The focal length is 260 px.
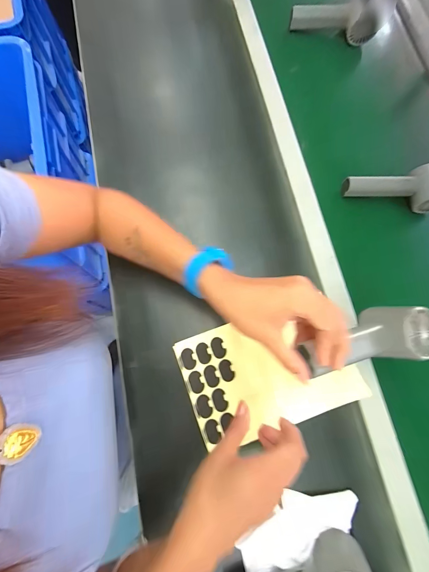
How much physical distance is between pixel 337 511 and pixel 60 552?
0.982 feet

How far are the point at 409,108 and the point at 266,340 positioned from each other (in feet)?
3.712

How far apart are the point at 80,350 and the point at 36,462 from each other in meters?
0.080

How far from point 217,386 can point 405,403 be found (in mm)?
582

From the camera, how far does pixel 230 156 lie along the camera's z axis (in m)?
0.462

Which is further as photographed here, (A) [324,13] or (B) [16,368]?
(A) [324,13]

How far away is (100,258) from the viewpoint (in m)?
0.798

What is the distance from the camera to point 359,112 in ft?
1.914

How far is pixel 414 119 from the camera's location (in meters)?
0.900

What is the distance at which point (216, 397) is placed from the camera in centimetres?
35.9

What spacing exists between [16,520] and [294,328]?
0.257m

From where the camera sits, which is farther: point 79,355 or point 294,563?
point 294,563

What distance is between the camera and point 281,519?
32.3 centimetres

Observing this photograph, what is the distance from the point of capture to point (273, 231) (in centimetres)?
41.6

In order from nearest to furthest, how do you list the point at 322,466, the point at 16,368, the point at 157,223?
1. the point at 16,368
2. the point at 157,223
3. the point at 322,466

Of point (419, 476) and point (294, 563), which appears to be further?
point (419, 476)

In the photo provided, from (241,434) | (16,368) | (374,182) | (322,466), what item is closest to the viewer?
(16,368)

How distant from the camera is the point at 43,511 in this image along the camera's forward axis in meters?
0.177

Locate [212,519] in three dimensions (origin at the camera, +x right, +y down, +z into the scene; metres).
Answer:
(-0.002, 0.196, 0.226)

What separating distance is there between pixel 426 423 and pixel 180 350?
2.095 feet

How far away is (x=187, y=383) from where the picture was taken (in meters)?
0.362

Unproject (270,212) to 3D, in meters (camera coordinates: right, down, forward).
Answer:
(0.088, -0.117, 0.415)

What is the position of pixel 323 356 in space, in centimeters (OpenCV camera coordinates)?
(9.3, 5.9, 22.7)
